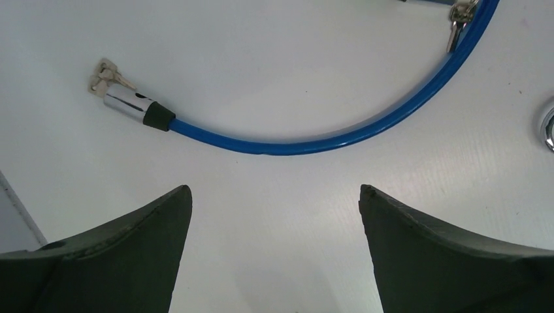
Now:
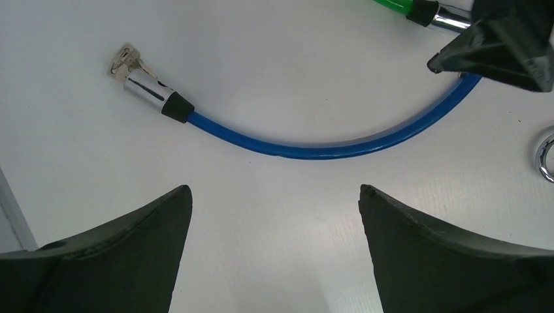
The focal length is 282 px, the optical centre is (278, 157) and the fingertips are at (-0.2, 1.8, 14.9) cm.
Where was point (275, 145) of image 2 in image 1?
[259, 144]
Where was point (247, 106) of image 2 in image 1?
[227, 108]
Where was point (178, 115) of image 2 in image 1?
[160, 124]
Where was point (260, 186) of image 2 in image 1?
[249, 184]
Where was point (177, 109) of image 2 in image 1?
[158, 118]
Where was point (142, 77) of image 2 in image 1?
[119, 92]
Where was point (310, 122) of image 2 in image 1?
[293, 117]
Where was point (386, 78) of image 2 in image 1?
[368, 63]
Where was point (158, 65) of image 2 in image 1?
[136, 75]
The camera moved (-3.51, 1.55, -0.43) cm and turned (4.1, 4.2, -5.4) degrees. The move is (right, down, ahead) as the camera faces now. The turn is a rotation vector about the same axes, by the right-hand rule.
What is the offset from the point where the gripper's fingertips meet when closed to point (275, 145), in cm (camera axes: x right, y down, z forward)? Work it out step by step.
In image 1: (259, 144)
Lens distortion: small
Without the rotation = (259, 144) rotated by (-4.1, -4.2, 5.4) degrees = (239, 161)
Shift in x = 239 - 275 = -36 px
Pixels from centre = 239 - 278 = -39 px
Depth = (focal length × move right - pixels from centre × move ahead) / shift = (282 × (-3.51) - (-39) × (-0.43)) / (-36) = (-989.82 - 16.77) / (-36) = -1006.59 / (-36) = 28.0 cm
Right of the camera = (x - centre x) × depth / focal length = (275 - 278) × 28.0 / 282 = -0.3 cm
Down from the camera = (y - centre y) × depth / focal length = (145 - 157) × 28.0 / 282 = -1.2 cm
Offset = (right, down, depth) - fingertips = (-0.3, -1.2, 28.0) - (-0.2, 1.8, 14.9) = (-0.1, -3.0, 13.1) cm
Between the fingers? no
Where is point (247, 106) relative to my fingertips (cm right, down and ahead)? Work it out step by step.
In image 1: (227, 108)
Lens distortion: small
Without the rotation = (227, 108) rotated by (-4.1, -4.2, 5.4) degrees = (210, 122)
Shift in x = 210 - 247 = -37 px
Pixels from centre = 210 - 278 = -68 px
Depth = (focal length × move right - pixels from centre × move ahead) / shift = (282 × (-3.51) - (-68) × (-0.43)) / (-37) = (-989.82 - 29.24) / (-37) = -1019.06 / (-37) = 27.5 cm
Right of the camera = (x - centre x) × depth / focal length = (247 - 278) × 27.5 / 282 = -3.0 cm
Down from the camera = (y - centre y) × depth / focal length = (106 - 157) × 27.5 / 282 = -5.0 cm
Offset = (right, down, depth) - fingertips = (-3.0, -5.0, 27.5) - (-0.2, 1.8, 14.9) = (-2.8, -6.8, 12.6) cm
Between the fingers? no
